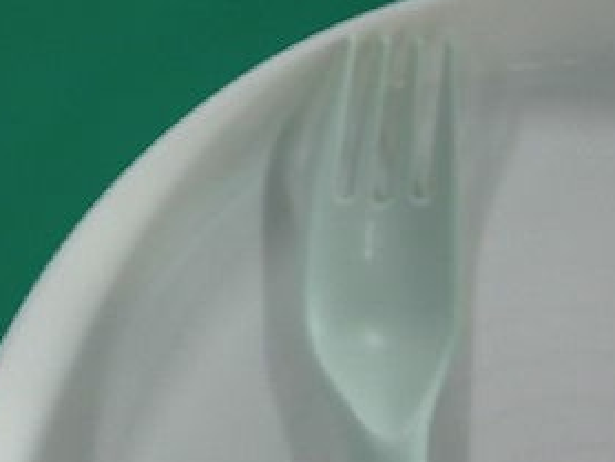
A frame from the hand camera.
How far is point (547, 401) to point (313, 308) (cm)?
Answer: 3.9 cm.
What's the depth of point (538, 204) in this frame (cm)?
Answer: 15.8 cm.
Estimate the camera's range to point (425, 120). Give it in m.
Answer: 0.152 m.
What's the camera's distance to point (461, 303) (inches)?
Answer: 6.1 in.
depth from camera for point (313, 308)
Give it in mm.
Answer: 154 mm.
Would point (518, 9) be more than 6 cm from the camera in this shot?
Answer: Yes.
